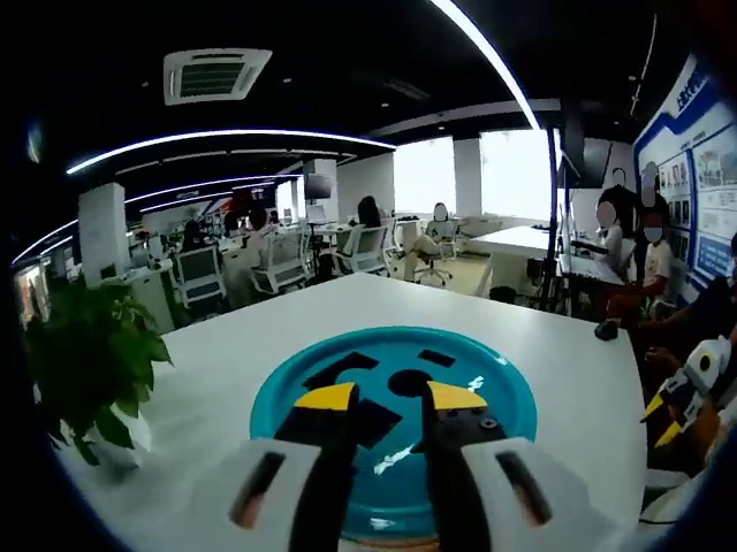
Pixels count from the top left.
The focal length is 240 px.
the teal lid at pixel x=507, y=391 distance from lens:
14.3 centimeters.
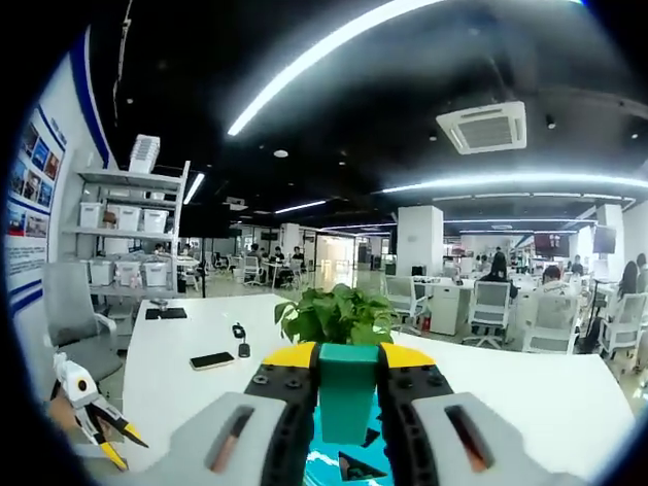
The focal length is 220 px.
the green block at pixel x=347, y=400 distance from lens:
9.4 centimeters.
